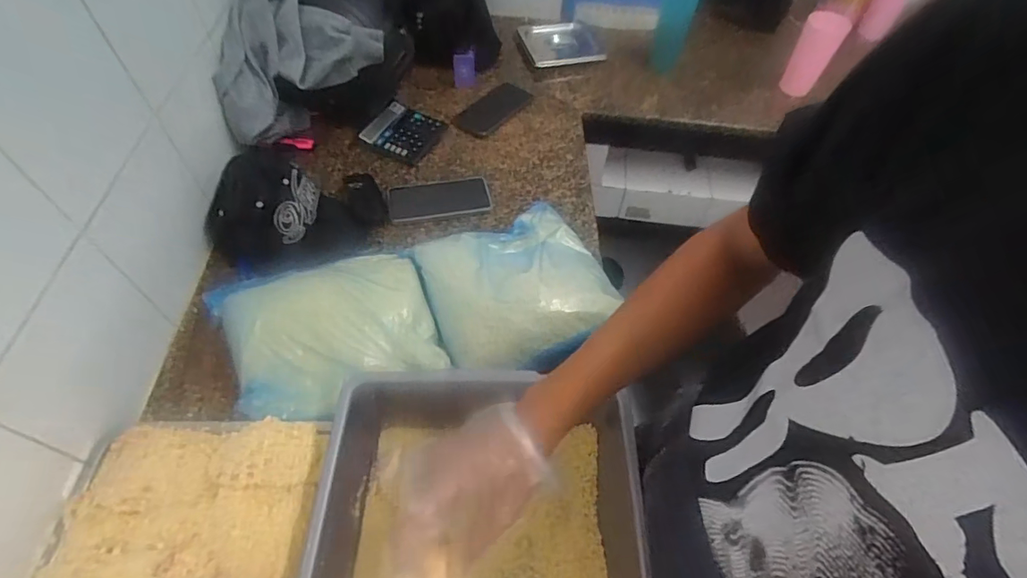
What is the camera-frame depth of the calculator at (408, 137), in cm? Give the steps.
Opposite edges: (358, 137), (447, 125)
Actual size parallel to the image plane ≈ 16.7 cm
Size in pixels = √((447 − 358)² + (137 − 125)²) = 90 px
Focal length ≈ 500 px
Depth = focal length × actual size ÷ size in pixels = 500 × 16.7 ÷ 90 = 92.8 cm
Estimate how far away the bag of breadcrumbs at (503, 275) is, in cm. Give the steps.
Opposite edges: (436, 326), (602, 266)
Actual size parallel to the image plane ≈ 24.7 cm
Size in pixels = √((602 − 436)² + (326 − 266)²) = 177 px
Depth = focal length × actual size ÷ size in pixels = 500 × 24.7 ÷ 177 = 69.8 cm
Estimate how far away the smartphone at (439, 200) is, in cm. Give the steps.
Opposite edges: (387, 205), (489, 192)
Actual size parallel to the image plane ≈ 17.3 cm
Size in pixels = √((489 − 387)² + (205 − 192)²) = 103 px
Depth = focal length × actual size ÷ size in pixels = 500 × 17.3 ÷ 103 = 84.0 cm
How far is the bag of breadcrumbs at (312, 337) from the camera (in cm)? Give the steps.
Opposite edges: (233, 367), (430, 309)
Actual size parallel to the image plane ≈ 26.6 cm
Size in pixels = √((430 − 233)² + (367 − 309)²) = 205 px
Depth = focal length × actual size ÷ size in pixels = 500 × 26.6 ÷ 205 = 64.9 cm
